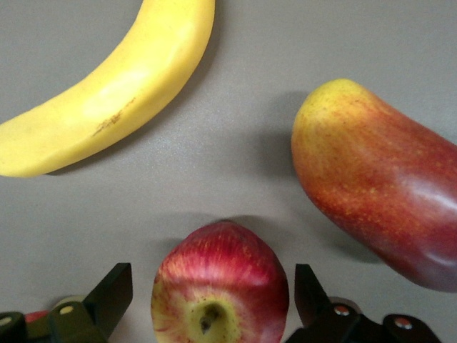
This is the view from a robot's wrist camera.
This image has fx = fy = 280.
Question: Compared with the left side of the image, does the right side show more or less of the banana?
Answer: less

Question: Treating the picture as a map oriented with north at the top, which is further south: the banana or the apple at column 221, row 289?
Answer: the apple

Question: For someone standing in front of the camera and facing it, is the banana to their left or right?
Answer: right

